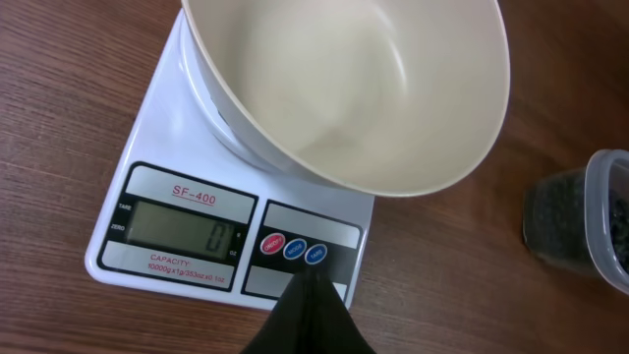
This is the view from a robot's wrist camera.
Query: How wide should I open the fingers to get around the grey display?
(A) 0.9 cm (B) 0.2 cm (C) 1.9 cm (D) 0.4 cm
Result: C
Query: From where this photo was taken, how far away is the scale?
(A) 30.7 cm (B) 17.5 cm
Result: B
Query: What is the maximum extent of the grey display?
(A) 9.0 cm (B) 5.0 cm
Result: B
